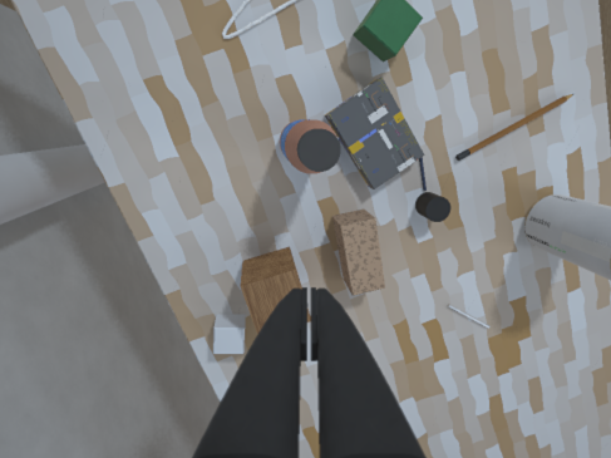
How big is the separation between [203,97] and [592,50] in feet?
1.33

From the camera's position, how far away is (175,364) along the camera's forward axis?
3.160ft

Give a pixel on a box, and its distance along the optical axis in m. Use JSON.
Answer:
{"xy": [359, 251], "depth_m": 0.380}

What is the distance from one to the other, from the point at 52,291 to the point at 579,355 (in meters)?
0.79

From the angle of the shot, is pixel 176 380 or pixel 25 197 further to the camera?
pixel 176 380

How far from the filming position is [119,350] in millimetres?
747

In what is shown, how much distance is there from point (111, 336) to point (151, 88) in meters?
0.56

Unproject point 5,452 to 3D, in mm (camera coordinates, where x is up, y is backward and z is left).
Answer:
(-257, -443, 346)

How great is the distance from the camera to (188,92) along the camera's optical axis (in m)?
0.36

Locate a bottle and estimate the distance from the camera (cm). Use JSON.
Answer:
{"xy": [310, 146], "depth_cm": 26.9}

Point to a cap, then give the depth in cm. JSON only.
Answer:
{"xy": [433, 206], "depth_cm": 39.3}

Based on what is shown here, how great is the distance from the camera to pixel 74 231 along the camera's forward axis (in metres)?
0.75

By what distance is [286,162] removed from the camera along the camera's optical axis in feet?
1.28

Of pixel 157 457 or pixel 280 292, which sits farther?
pixel 157 457

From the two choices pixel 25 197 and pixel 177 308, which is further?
pixel 25 197

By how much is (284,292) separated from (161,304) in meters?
0.77

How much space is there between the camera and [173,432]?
2.731 ft

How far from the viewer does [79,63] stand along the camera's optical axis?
1.135 ft

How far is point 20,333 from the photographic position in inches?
20.81

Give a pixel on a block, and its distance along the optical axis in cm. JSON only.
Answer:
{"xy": [269, 282], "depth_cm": 35.1}

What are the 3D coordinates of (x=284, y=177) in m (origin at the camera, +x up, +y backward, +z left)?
(0.053, -0.396, 0.022)
